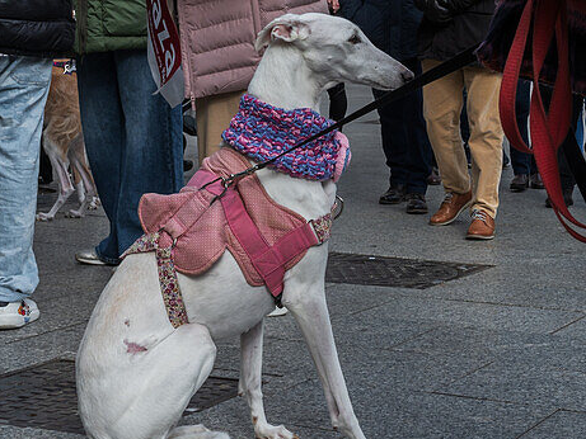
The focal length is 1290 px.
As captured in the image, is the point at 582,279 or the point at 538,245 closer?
the point at 582,279

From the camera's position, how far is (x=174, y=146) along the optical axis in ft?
22.3

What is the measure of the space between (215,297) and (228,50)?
221 centimetres

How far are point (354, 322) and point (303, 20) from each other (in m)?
1.92

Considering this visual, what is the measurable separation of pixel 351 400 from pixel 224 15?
6.87 feet

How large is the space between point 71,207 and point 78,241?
1.51 metres

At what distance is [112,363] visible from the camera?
12.4 feet

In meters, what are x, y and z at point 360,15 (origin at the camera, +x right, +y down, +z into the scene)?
(0.51, -1.54, 9.72)

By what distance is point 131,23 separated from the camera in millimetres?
6549

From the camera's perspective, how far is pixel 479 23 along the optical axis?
328 inches

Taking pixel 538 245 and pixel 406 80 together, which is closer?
pixel 406 80

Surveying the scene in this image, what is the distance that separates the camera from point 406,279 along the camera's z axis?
6734mm

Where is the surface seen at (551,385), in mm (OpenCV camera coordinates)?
(918, 593, 4550)

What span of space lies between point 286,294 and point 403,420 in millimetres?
653

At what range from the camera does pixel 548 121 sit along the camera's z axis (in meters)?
2.55

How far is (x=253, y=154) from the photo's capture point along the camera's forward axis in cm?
398

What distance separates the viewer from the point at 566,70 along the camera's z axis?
253 centimetres

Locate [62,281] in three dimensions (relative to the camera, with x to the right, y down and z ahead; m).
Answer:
(-1.18, 0.32, 6.86)

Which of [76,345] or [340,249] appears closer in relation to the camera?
[76,345]

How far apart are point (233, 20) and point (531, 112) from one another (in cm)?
332

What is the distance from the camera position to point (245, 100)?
413cm

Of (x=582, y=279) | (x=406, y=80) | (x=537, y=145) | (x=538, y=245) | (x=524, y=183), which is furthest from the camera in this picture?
(x=524, y=183)

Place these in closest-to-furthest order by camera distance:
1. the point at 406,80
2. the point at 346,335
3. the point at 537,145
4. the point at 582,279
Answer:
1. the point at 537,145
2. the point at 406,80
3. the point at 346,335
4. the point at 582,279
